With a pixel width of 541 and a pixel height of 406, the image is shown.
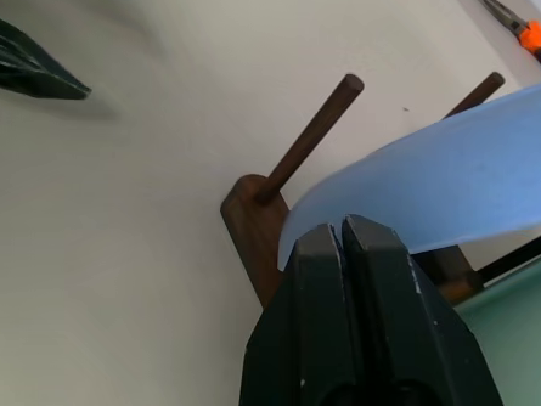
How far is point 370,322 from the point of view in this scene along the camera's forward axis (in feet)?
0.216

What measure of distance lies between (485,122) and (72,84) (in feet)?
0.533

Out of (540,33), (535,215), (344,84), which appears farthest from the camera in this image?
(540,33)

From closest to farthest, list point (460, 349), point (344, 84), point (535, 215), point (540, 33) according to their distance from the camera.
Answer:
point (460, 349)
point (535, 215)
point (344, 84)
point (540, 33)

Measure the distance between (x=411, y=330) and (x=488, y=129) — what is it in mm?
53

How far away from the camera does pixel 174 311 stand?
19.5 centimetres

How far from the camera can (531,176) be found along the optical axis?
0.286 feet

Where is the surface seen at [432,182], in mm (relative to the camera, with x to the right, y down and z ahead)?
(33, -4, 96)

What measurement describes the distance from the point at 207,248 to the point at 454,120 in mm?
139

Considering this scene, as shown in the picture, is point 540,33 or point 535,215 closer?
point 535,215

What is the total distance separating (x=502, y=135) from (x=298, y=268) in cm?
5.2

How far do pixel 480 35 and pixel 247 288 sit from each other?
42.3 cm

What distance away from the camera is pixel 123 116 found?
0.766ft

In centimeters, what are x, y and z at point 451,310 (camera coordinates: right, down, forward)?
(2.6, 1.5, 6.7)

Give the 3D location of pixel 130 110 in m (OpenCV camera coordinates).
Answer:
(-0.068, -0.045, 0.237)

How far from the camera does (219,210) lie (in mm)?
232

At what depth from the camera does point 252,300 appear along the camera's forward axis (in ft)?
0.703

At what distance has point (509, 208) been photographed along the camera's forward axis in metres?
0.088

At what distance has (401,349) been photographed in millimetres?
59

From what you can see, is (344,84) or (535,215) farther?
(344,84)

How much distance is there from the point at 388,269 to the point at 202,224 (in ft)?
0.529

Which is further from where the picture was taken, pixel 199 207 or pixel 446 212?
pixel 199 207

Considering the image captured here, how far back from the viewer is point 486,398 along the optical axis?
0.188ft
